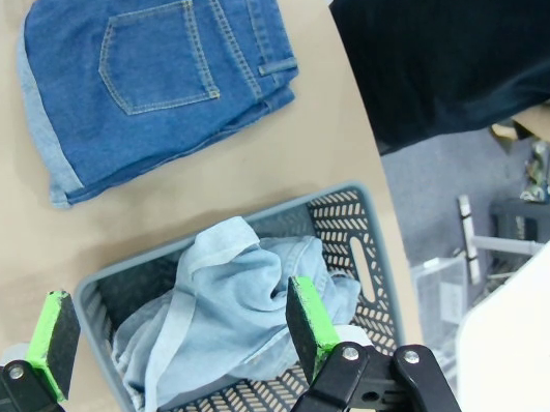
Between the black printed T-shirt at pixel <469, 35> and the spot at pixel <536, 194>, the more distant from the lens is the spot at pixel <536, 194>.
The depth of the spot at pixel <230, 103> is 42.4 centimetres.
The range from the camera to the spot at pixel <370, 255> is 38.0 centimetres.
